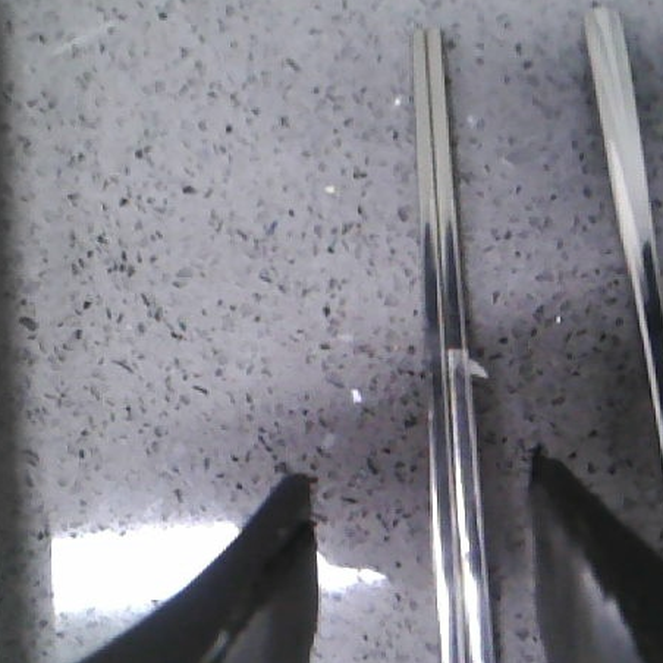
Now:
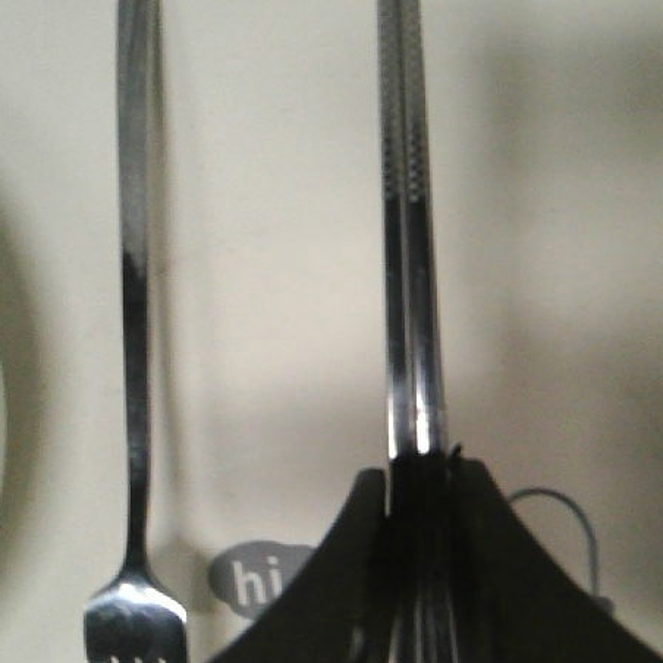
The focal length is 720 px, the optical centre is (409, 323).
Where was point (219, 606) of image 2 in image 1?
out of view
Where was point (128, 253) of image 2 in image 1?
out of view
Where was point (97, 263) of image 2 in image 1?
out of view
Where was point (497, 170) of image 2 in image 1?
out of view
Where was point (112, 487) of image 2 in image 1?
out of view
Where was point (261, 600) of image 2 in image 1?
out of view
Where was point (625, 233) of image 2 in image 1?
out of view
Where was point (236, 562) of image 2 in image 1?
out of view
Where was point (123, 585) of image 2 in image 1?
out of view
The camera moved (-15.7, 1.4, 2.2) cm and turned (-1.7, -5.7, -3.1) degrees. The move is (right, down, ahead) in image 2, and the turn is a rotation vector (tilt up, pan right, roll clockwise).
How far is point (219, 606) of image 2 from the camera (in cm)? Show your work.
Match in image 1: out of view, so can't triangulate
Depth by eye ≈ 17.2 cm
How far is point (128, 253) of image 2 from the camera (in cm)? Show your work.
Match in image 1: out of view, so can't triangulate
Depth by eye ≈ 17.6 cm
